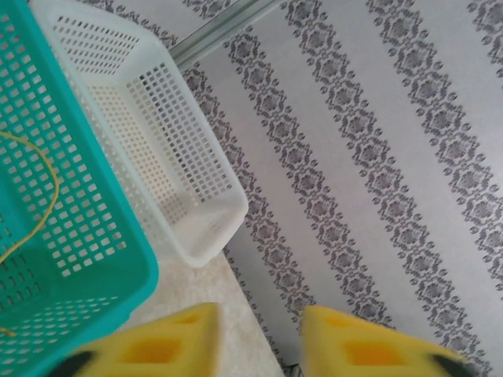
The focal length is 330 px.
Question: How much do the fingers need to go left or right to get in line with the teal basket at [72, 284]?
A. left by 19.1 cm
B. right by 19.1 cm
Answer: A. left by 19.1 cm

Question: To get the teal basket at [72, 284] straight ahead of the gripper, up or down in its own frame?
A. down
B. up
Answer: A. down

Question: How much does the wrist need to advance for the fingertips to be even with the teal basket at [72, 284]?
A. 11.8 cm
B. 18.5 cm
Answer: B. 18.5 cm

